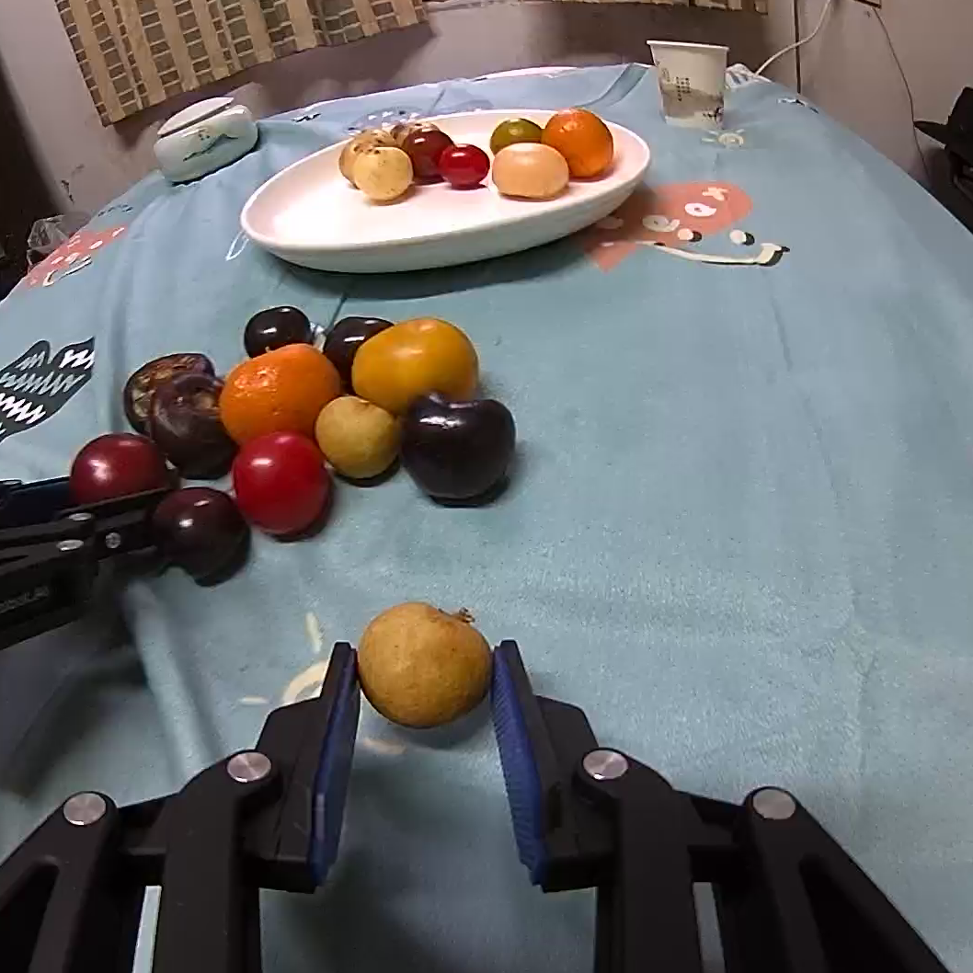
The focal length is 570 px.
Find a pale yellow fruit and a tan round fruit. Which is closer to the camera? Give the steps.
Pale yellow fruit: pixel (383, 175), depth ≈ 30.9 cm
Tan round fruit: pixel (424, 660), depth ≈ 10.6 cm
Depths: 10.6 < 30.9
Closer to the camera: tan round fruit
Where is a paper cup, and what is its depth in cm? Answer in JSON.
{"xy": [690, 71], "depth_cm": 32.1}
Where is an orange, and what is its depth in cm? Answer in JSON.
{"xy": [276, 390], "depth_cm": 18.1}
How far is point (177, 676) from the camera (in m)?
0.153
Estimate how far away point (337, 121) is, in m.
0.544
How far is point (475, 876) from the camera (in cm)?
10.5
